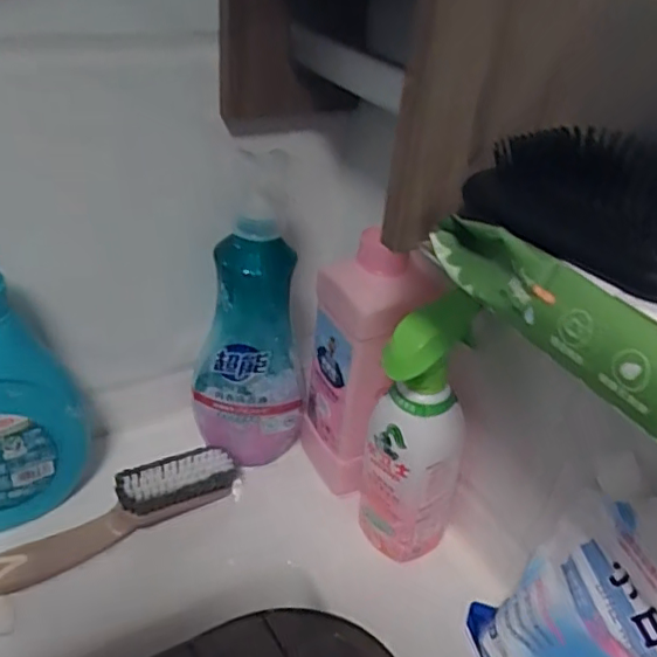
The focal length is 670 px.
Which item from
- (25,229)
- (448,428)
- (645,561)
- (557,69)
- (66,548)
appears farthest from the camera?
(25,229)

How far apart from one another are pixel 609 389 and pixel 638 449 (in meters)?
0.190

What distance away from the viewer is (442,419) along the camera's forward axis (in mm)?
475

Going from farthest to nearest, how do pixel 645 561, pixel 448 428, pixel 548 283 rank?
1. pixel 448 428
2. pixel 645 561
3. pixel 548 283

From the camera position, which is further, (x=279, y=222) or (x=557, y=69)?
(x=279, y=222)

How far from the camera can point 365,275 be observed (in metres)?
0.515

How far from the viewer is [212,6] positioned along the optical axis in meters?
0.435

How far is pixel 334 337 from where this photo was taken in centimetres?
54.5

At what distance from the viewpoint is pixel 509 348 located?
507 mm

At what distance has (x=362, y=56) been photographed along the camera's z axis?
1.884 ft

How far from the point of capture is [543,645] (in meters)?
0.448

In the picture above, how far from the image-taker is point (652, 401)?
22.5 cm

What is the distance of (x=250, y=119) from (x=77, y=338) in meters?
0.614

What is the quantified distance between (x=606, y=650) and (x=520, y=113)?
32.1cm

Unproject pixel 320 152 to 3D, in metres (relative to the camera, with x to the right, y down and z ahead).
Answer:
(-0.007, -0.154, 0.587)

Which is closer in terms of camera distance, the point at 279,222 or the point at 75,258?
the point at 279,222

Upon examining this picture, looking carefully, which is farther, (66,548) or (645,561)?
(66,548)

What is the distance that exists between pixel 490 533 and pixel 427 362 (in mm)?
242

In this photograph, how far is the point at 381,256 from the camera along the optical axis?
0.510m

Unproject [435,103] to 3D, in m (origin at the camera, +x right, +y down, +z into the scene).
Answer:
(0.052, -0.109, 0.324)

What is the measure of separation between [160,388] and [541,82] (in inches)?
18.20

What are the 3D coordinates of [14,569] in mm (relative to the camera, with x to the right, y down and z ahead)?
(-241, 186, 515)

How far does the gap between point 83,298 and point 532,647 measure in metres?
0.763
